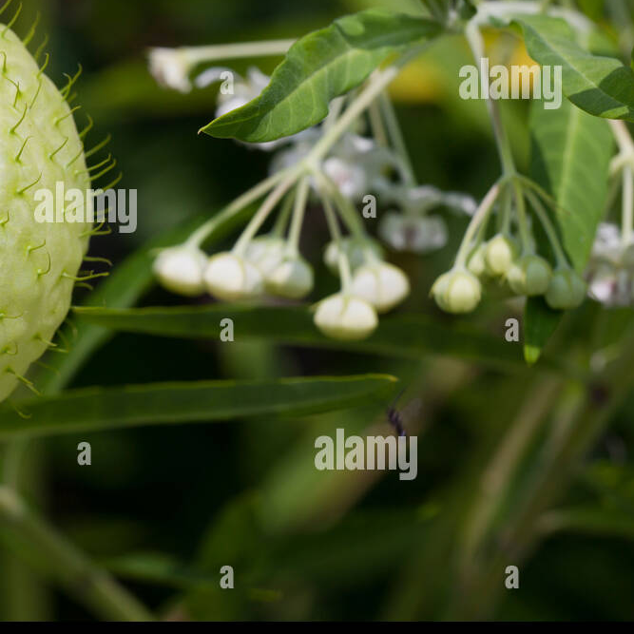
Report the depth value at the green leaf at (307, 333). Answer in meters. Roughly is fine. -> The depth is 0.26 m.
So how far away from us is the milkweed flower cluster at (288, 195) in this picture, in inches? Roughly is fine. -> I'd estimate 10 in.
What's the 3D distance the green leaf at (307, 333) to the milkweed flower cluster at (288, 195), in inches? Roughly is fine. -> I'd say 1 in.
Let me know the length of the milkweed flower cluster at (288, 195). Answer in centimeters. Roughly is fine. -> It comes to about 5 cm.
